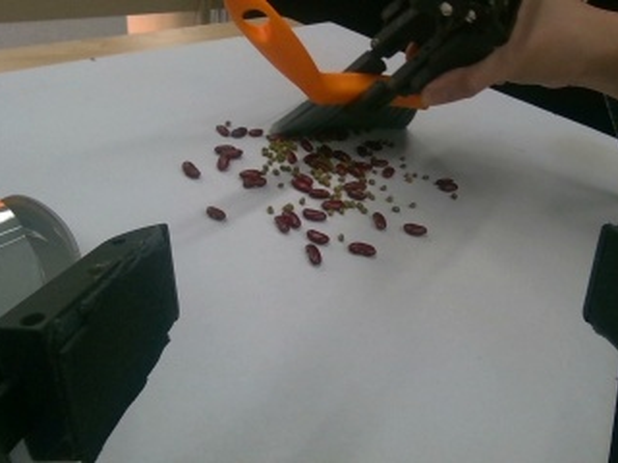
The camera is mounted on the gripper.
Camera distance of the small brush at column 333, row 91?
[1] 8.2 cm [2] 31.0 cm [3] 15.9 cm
[2] 31.0 cm

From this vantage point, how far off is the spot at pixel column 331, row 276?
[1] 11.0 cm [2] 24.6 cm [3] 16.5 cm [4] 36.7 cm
[2] 24.6 cm

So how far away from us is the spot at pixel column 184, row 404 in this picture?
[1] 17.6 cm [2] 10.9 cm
[1] 17.6 cm

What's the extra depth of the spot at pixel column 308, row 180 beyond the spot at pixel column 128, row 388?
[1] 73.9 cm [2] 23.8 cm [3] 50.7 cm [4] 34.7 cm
[2] 23.8 cm

